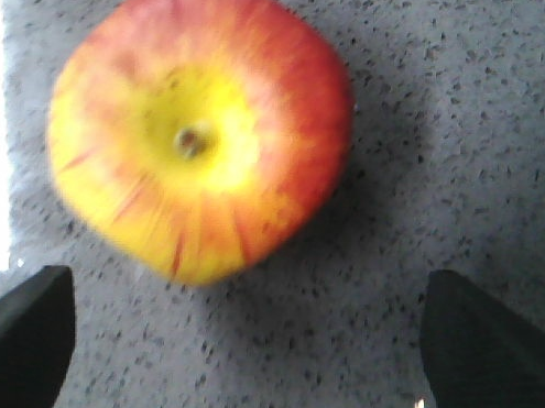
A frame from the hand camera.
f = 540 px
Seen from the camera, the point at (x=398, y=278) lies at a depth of 18.5 centimeters.
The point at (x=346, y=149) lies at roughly 12.6 centimeters from the camera.
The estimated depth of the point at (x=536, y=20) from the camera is 18.0 centimeters.
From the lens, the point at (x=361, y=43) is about 18.0 centimeters away.
